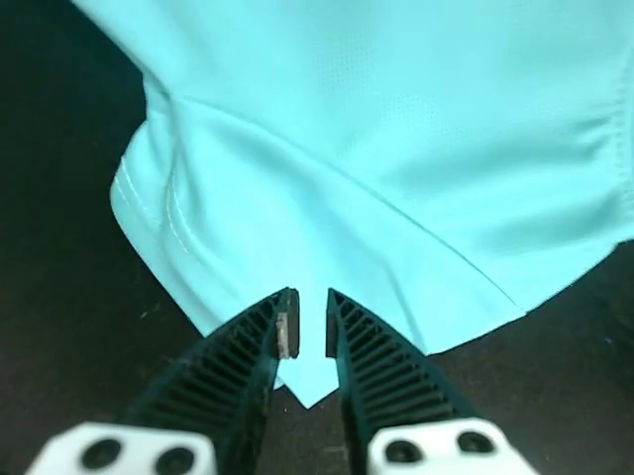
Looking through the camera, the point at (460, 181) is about 0.166 metres away.
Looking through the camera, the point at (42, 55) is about 0.154 metres away.
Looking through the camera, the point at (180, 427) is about 0.080 metres away.
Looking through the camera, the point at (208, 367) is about 0.098 metres away.
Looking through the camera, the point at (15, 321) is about 0.189 metres away.
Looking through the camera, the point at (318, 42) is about 0.151 metres away.
